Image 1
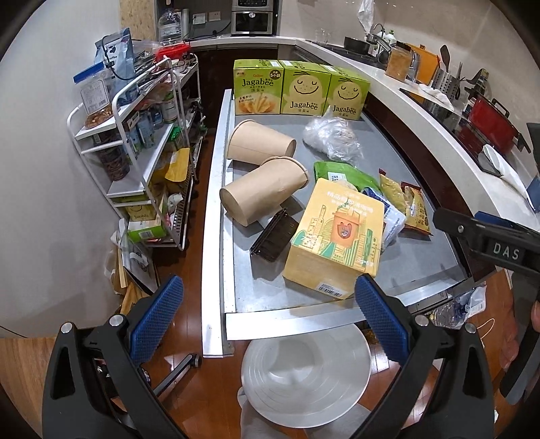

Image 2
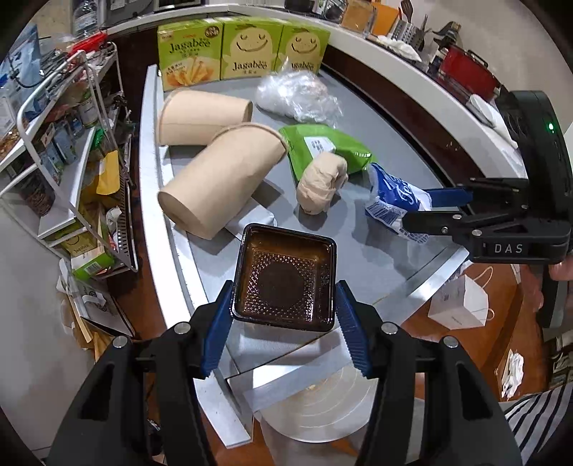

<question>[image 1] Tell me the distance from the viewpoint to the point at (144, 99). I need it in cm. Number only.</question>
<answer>57.4</answer>
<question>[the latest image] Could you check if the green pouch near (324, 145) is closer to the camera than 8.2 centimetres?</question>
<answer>No</answer>
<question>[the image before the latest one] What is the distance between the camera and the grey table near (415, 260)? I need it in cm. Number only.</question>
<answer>23.3</answer>
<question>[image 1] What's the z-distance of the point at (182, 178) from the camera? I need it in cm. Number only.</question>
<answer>84.4</answer>
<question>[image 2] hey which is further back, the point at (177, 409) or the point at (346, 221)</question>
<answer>point at (346, 221)</answer>
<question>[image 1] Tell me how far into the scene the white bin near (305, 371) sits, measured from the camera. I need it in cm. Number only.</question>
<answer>51.0</answer>
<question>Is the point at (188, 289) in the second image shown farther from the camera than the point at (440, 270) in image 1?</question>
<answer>No</answer>
